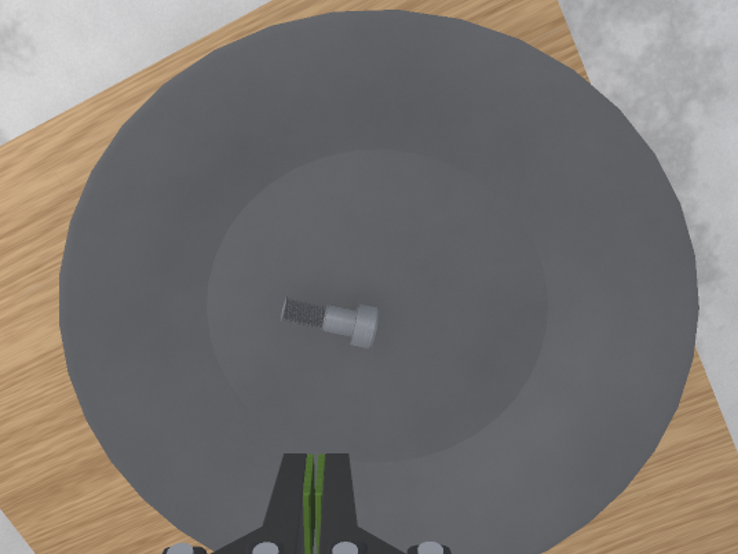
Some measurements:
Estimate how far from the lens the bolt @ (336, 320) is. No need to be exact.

About 292 mm

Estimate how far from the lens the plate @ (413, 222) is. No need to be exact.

About 291 mm

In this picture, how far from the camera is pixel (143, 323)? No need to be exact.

About 298 mm

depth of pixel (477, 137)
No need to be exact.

About 274 mm

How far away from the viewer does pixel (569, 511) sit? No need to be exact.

About 314 mm

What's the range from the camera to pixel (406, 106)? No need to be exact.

About 270 mm

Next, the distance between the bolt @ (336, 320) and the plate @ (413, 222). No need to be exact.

About 46 mm

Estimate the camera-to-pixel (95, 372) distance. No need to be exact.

About 295 mm

